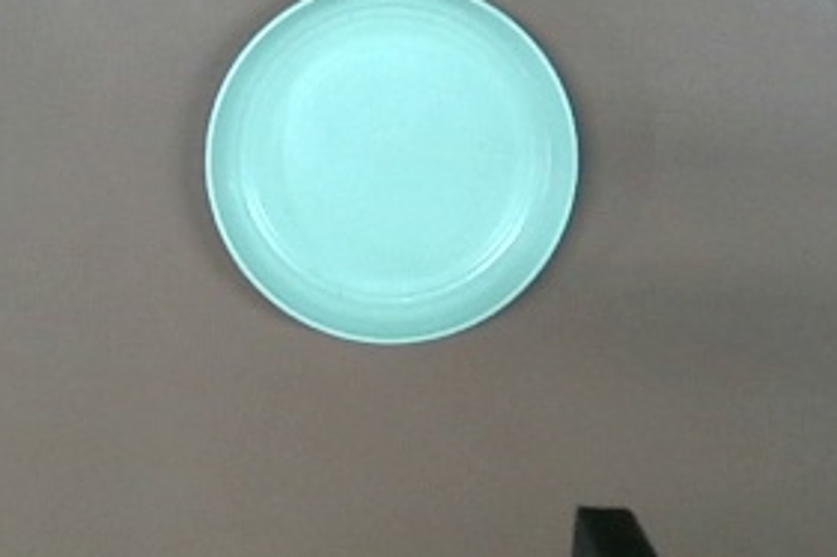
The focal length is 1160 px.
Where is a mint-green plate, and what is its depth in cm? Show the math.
Position in the image: (394, 126)
Opposite edges: (207, 160), (576, 160)
Apparent size = 576 - 207 = 369 px
True size: about 19.9 cm
Depth = focal length * true size / apparent size = 1160 * 19.9 / 369 = 62.6 cm
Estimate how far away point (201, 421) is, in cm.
66.9
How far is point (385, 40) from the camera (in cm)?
63.0
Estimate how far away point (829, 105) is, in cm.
63.1
